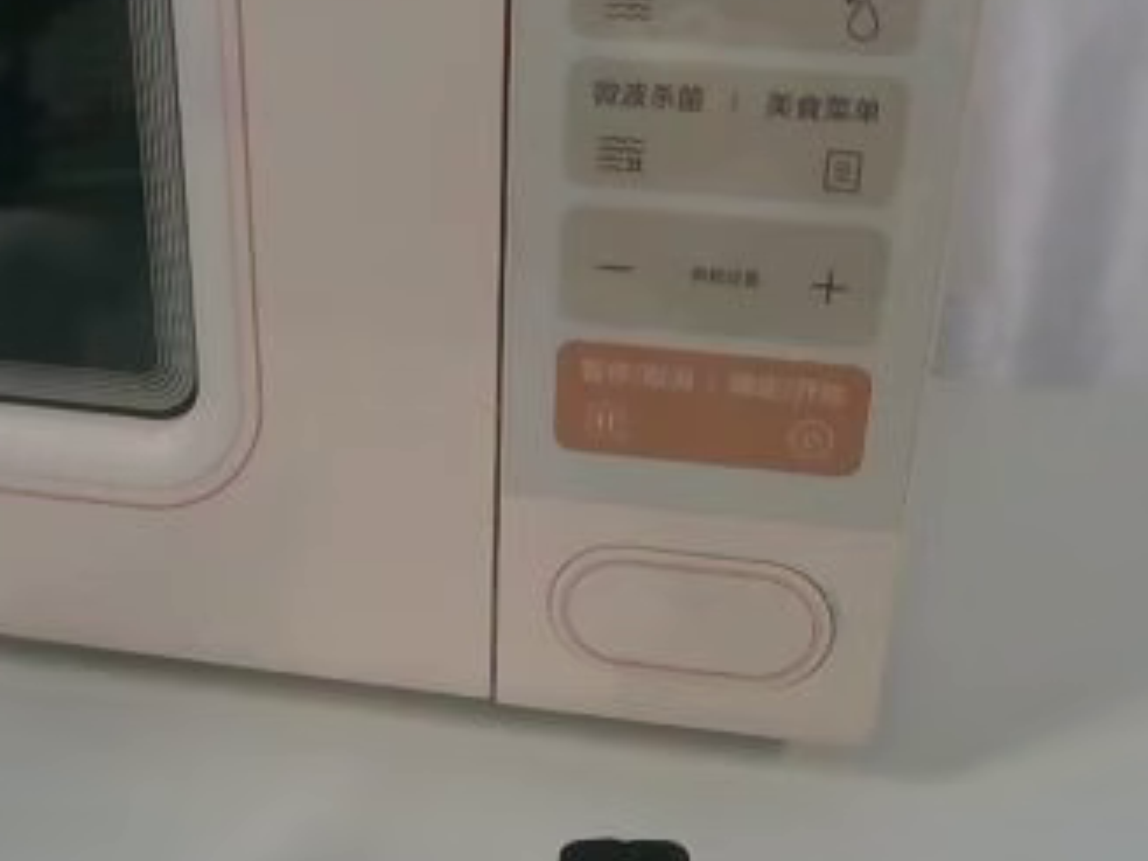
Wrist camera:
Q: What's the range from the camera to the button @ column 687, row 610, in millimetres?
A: 279mm
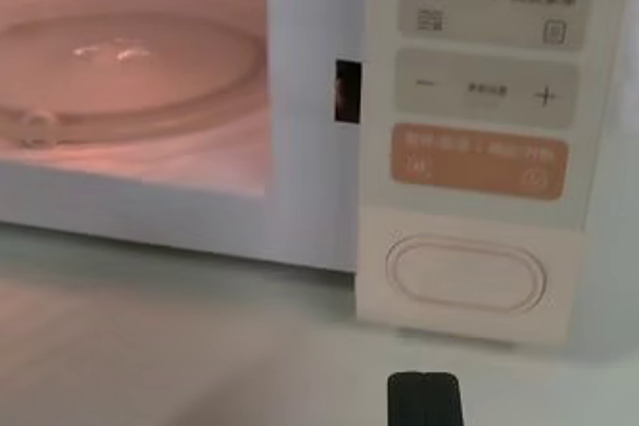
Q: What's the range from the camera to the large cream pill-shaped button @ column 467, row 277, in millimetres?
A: 275mm
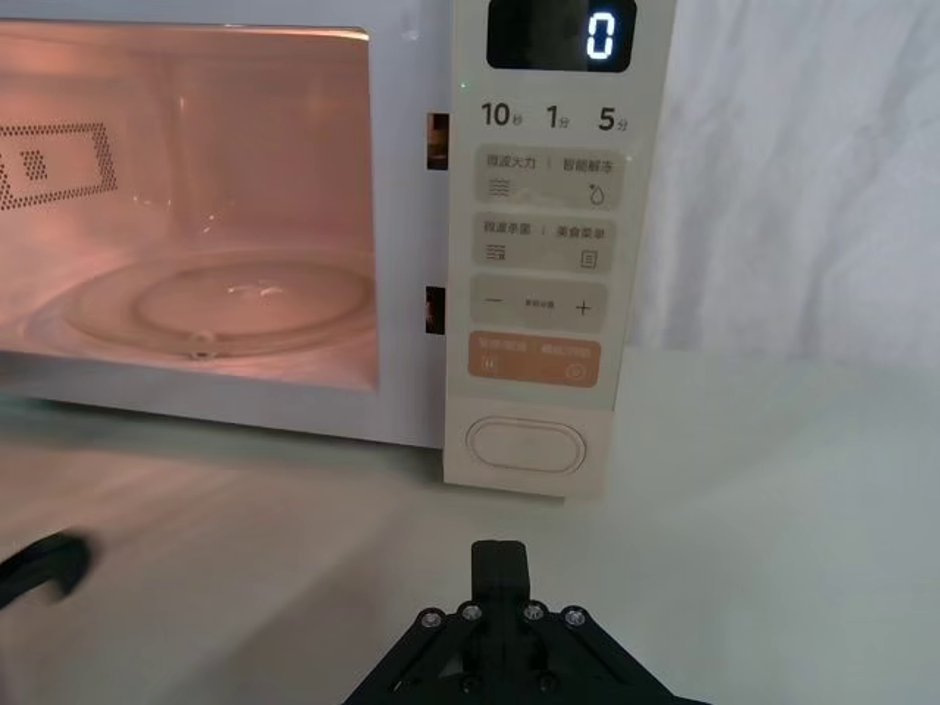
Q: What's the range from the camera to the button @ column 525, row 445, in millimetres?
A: 279mm
